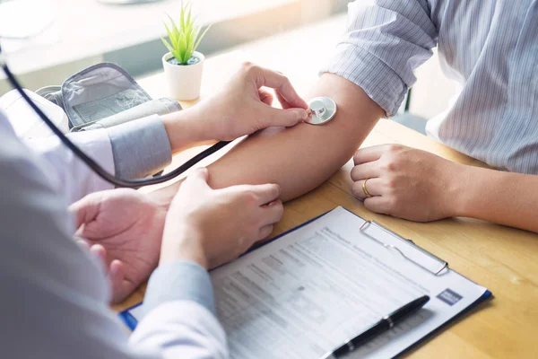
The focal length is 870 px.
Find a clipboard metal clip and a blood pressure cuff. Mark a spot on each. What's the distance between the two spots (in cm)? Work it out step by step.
Clipboard metal clip: pixel (400, 251), depth ≈ 97.3 cm
Blood pressure cuff: pixel (105, 99), depth ≈ 125.2 cm
Gap across the image ≈ 42.9 cm
Depth gap = 125.2 - 97.3 = 27.9 cm
Total distance = √(gap across the image² + depth gap²) = √(42.9² + 27.9²) = 51.2 cm
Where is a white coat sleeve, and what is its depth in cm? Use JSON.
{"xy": [108, 153], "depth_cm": 105.9}
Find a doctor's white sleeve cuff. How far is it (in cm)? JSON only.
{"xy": [179, 285], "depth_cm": 83.9}
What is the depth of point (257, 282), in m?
0.928
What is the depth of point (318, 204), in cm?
106.5
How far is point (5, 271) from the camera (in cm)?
65.0
